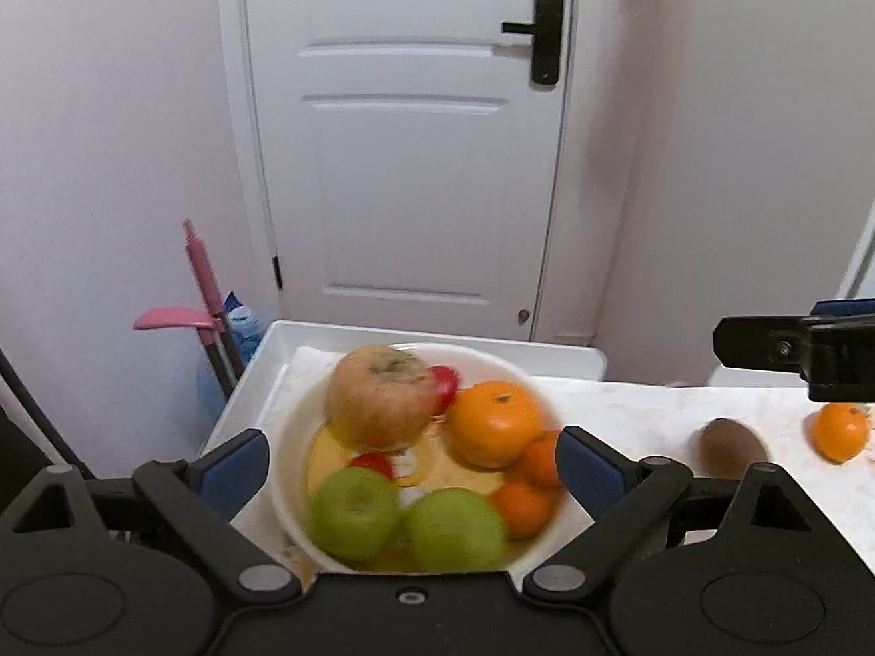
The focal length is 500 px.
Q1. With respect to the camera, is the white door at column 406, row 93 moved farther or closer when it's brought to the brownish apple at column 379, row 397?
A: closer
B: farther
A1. A

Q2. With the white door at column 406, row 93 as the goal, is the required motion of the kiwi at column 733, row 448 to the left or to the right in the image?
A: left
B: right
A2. A

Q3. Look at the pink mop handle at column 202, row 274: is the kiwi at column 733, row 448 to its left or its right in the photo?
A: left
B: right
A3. B

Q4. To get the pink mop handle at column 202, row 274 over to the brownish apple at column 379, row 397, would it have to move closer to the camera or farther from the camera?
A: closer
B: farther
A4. A

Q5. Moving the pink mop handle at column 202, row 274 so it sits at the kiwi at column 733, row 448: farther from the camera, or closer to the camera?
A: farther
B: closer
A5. B

